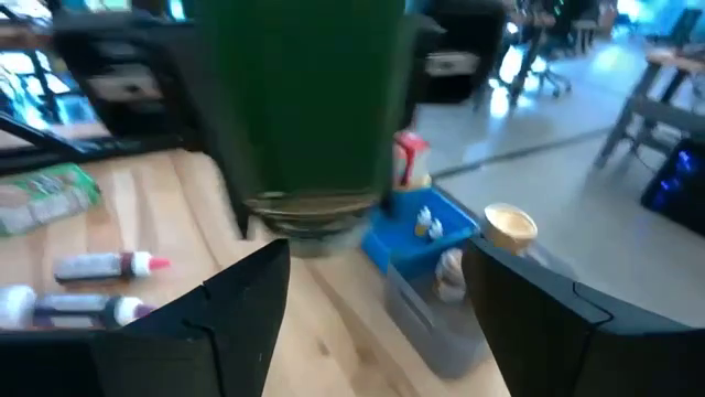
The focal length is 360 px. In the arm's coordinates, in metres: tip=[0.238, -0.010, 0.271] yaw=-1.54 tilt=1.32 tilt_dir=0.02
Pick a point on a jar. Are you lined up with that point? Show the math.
Jar: at (310, 110)
Where the gripper would land, going straight down: (386, 257)
Gap right in the image ≈ -0.022 m
Gap up in the image ≈ 0.001 m
Image right, in the arm's axes = (cos(yaw), sin(yaw)) = (cos(-1.54), sin(-1.54)) = (0.031, -1.000)
Image up, in the arm's axes = (-sin(yaw), cos(yaw)) = (1.000, 0.031)
Move = gap right * image right + gap up * image up = -0.022 * (0.031, -1.000) + 0.001 * (1.000, 0.031) = (0.000, 0.022) m
Goal = tip + move = (0.238, -0.010) + (0.000, 0.022) = (0.238, 0.012) m
Length of the move = sqrt(0.000^2 + 0.022^2) = 0.022 m
Lined up (within 0.02 m)? 0.022 >= 0.02, so no
